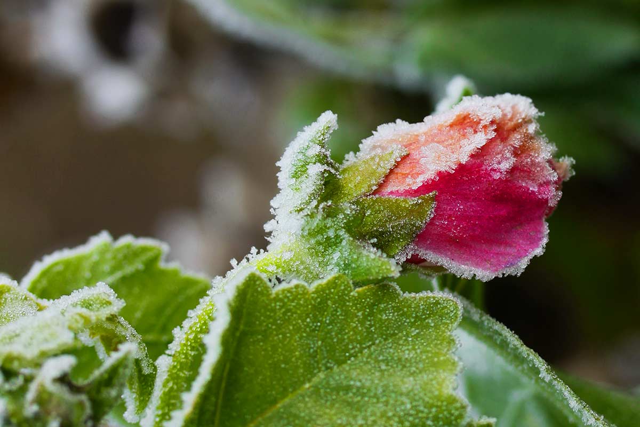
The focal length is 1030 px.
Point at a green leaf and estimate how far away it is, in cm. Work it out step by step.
Position in the image: (128, 281)
Endpoints: (36, 263), (197, 302)
Size in pixels = √((197 - 36)² + (302 - 263)²) = 166 px
Physical size ≈ 2.2 cm
Depth = focal length · physical size / size in pixels = 1030 · 2.2 / 166 = 13.7 cm
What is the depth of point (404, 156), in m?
0.115
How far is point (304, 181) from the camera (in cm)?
11.4
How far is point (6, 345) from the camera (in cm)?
10.4
